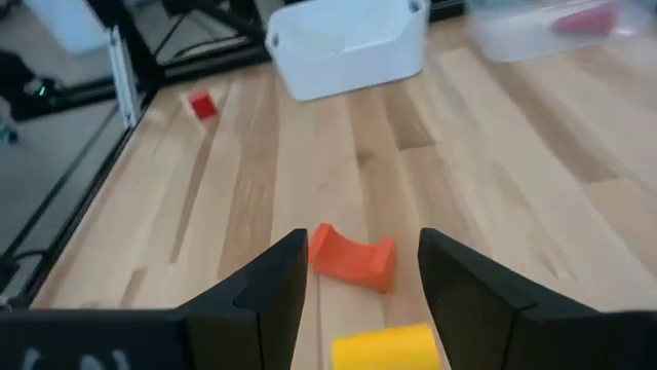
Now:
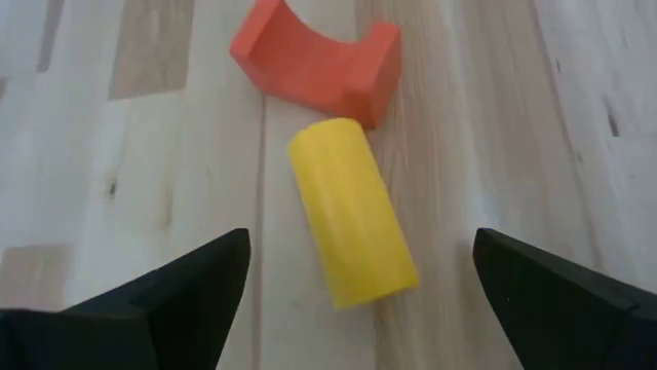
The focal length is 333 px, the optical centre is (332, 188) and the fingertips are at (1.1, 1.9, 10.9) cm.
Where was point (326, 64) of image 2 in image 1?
[356, 258]
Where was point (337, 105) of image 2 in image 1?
[363, 280]
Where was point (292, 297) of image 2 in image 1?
out of view
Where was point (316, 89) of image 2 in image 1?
[352, 272]
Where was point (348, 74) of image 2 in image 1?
[370, 264]
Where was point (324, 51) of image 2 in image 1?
[356, 251]
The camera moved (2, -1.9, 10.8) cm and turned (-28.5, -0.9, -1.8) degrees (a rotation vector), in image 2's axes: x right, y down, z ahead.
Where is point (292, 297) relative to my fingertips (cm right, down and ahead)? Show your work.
Match in image 1: out of view, so can't triangulate
Estimated depth ≈ 12.6 cm
Right of the camera = (x - centre x) · depth / focal length = (292 - 332) · 12.6 / 333 = -1.5 cm
Down from the camera = (y - centre y) · depth / focal length = (297 - 188) · 12.6 / 333 = 4.1 cm
From the fingertips = (right, down, depth) - fingertips = (-1.5, 4.1, 12.6) - (1.1, 1.9, 10.9) = (-2.6, 2.2, 1.7) cm
Between the fingers? no
